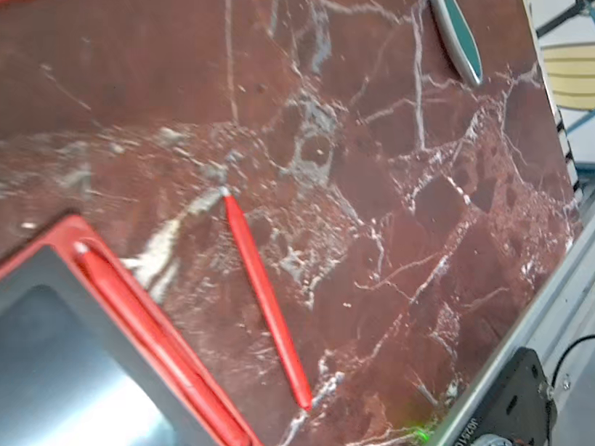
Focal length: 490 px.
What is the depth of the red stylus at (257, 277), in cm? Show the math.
True size ≈ 11.7 cm
Opposite edges: (224, 189), (308, 409)
Size in the image = √((308 − 224)² + (409 − 189)²) = 235 px
Distance = focal length × true size ÷ size in the image = 490 × 11.7 ÷ 235 = 24.4 cm
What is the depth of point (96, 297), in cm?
19.5
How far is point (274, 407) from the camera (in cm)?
24.8
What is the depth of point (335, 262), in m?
0.273
